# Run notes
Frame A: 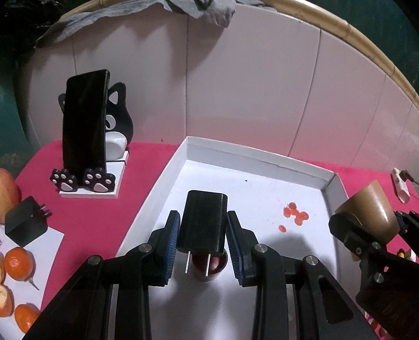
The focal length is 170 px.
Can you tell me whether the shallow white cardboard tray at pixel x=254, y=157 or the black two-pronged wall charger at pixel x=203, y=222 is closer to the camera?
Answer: the black two-pronged wall charger
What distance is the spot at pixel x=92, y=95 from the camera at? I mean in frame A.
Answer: 16.5cm
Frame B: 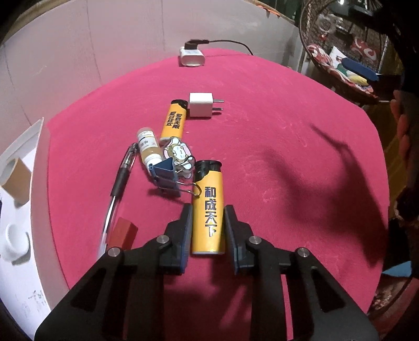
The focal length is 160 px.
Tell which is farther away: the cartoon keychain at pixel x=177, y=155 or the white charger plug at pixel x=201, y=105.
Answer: the white charger plug
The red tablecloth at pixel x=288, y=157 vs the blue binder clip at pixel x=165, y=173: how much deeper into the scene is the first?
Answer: 5.1cm
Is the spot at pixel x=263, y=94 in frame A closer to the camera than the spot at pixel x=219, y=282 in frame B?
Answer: no
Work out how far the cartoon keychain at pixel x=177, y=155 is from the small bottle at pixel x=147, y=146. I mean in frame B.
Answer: 3.2cm
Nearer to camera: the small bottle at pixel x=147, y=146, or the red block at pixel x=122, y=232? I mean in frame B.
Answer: the red block
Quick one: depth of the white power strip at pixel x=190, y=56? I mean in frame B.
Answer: 29.3cm
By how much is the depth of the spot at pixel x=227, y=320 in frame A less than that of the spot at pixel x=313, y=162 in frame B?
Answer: 5.1cm
